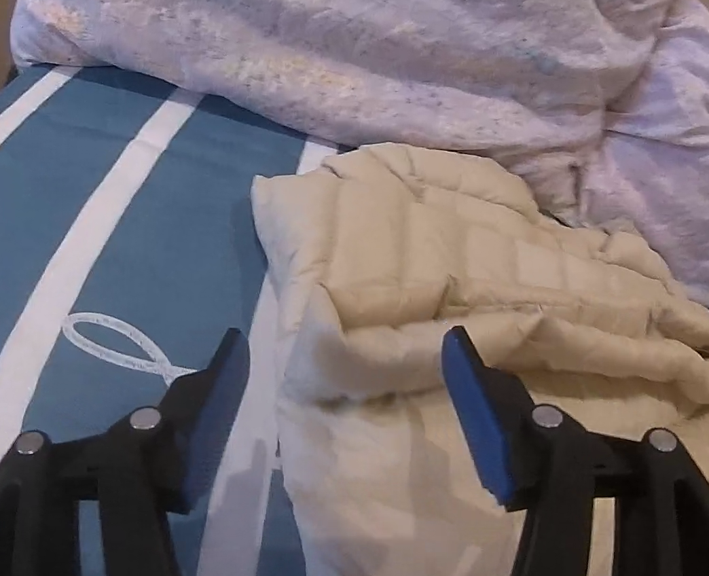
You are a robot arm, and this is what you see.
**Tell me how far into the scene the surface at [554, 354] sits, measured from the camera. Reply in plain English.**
The estimated depth of the surface at [554, 354] from the camera is 218 mm.

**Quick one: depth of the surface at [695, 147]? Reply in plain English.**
The estimated depth of the surface at [695, 147] from the camera is 354 mm.

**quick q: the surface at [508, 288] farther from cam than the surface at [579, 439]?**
yes

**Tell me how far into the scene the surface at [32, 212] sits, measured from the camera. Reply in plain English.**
The estimated depth of the surface at [32, 212] from the camera is 213 mm.

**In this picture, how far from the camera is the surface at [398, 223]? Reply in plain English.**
Relative to the camera, the surface at [398, 223] sits at a depth of 259 mm.

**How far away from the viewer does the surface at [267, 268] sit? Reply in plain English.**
The surface at [267, 268] sits 267 mm from the camera.

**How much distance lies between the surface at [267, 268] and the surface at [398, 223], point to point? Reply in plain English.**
The actual distance between the surface at [267, 268] and the surface at [398, 223] is close to 89 mm.

